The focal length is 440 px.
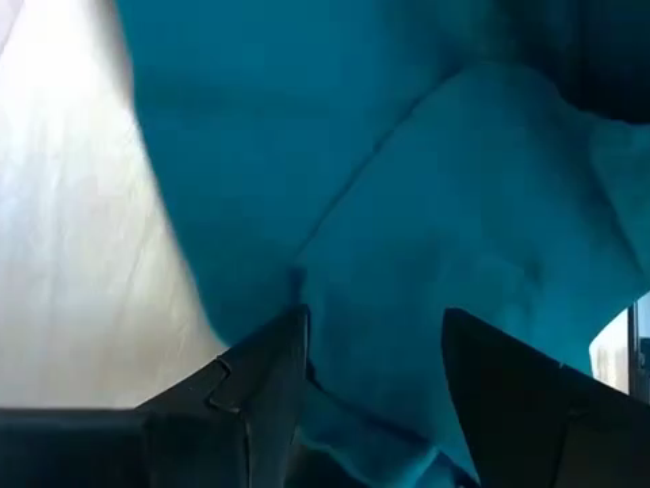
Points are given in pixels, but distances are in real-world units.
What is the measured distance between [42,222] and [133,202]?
20mm

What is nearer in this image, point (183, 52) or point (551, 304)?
point (183, 52)

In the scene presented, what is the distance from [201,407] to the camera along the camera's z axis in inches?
2.30

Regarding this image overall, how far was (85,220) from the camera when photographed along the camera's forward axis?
0.317ft

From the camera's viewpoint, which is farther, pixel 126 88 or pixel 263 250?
pixel 263 250

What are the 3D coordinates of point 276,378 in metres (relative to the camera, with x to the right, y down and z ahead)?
(-0.008, 0.023, 0.074)

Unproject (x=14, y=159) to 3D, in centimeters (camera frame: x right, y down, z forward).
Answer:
(-6.3, -1.7, 8.9)

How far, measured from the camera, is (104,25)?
10.3 cm

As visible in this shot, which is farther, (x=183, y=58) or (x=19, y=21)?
(x=183, y=58)

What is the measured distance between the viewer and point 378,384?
131 mm

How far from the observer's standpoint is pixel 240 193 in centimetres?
12.6

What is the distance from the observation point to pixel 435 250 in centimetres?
15.5

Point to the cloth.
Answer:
(465, 204)

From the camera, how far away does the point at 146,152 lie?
4.26 inches

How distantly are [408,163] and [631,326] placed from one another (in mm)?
370

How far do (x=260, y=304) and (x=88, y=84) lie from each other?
69mm

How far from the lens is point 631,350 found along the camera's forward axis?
39.9 centimetres
